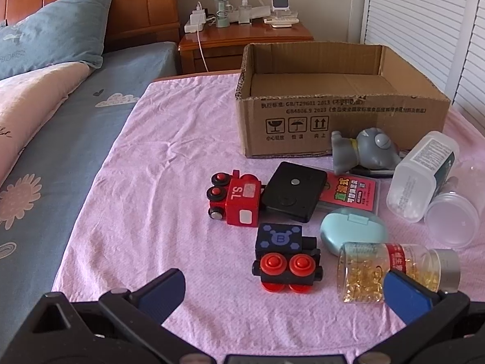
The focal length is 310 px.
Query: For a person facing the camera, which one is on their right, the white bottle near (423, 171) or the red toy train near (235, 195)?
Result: The red toy train.
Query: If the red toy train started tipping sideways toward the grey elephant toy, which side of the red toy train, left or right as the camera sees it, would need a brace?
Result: Right.
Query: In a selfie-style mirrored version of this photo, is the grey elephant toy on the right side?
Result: No.
